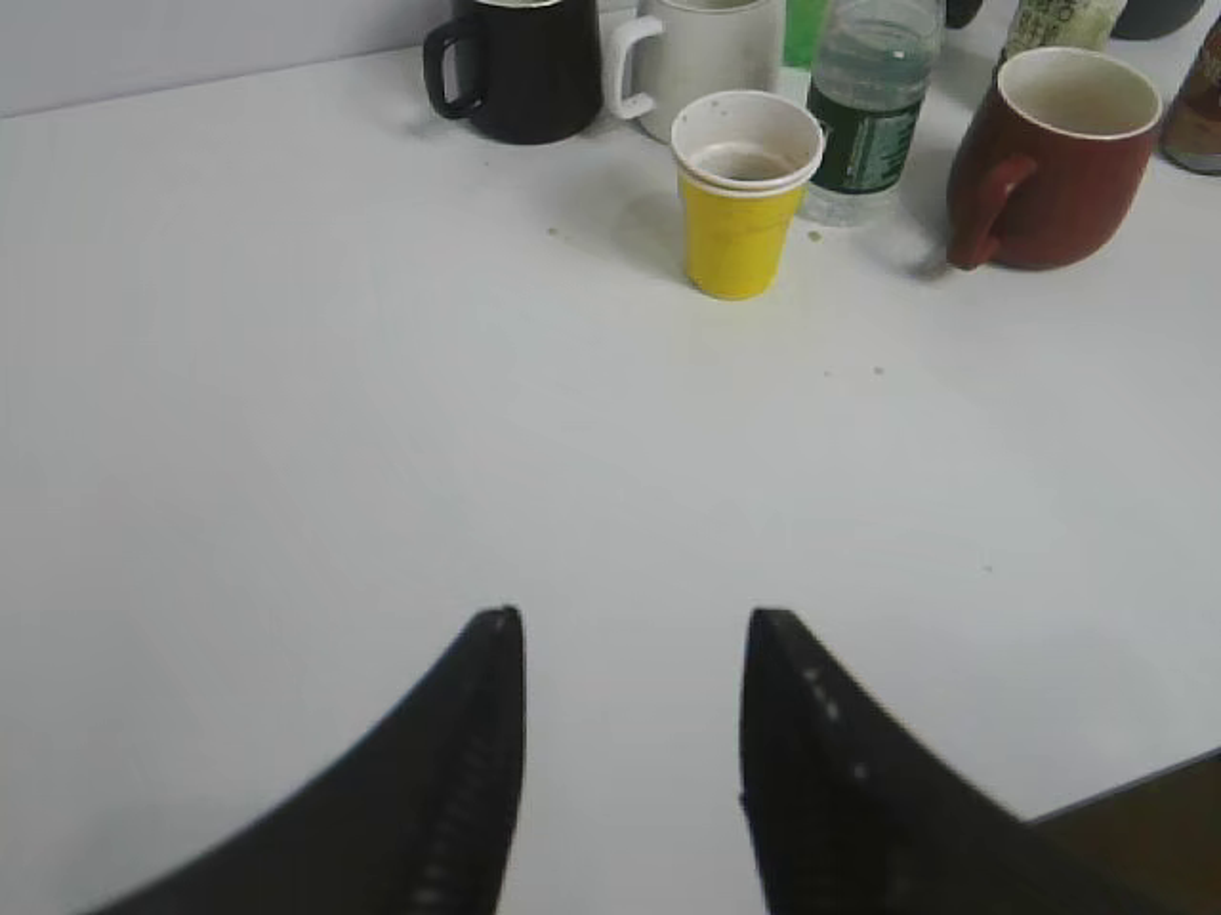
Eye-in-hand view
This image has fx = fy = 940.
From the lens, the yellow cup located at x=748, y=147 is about 47.8 cm away.
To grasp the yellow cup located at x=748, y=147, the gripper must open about 5.6 cm.
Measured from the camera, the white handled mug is 52.2 cm away.
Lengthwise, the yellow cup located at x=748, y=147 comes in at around 9.9 cm.
